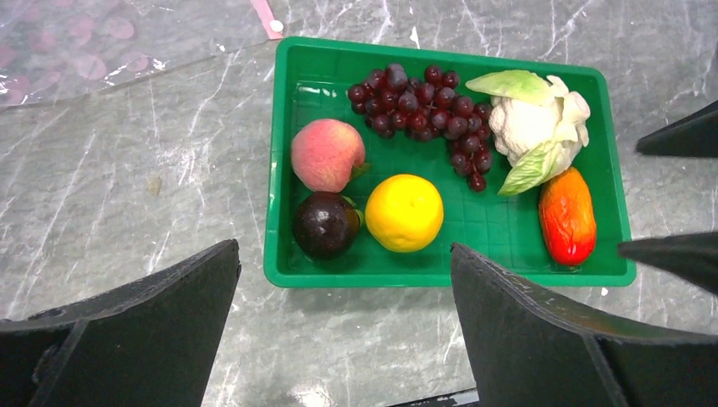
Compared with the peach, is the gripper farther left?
no

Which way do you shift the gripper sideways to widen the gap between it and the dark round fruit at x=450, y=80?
left

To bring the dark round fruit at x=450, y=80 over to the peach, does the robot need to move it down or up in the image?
down

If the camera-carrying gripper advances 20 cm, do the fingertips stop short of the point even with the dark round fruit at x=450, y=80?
yes

